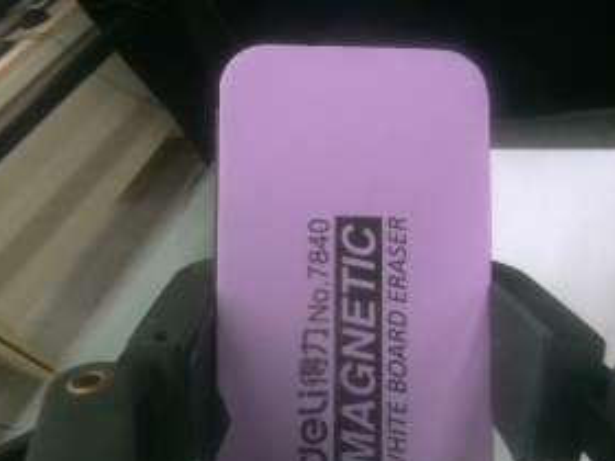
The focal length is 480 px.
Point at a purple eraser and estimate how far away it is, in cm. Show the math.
Location: (354, 130)
Edges: (218, 286), (486, 286)
Size in the image = 486 - 218 = 268 px
Real size ~ 4.9 cm
Depth = focal length * real size / size in the image = 480 * 4.9 / 268 = 8.8 cm
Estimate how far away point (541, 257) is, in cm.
38.4
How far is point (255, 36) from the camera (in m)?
1.192
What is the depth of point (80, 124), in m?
1.395
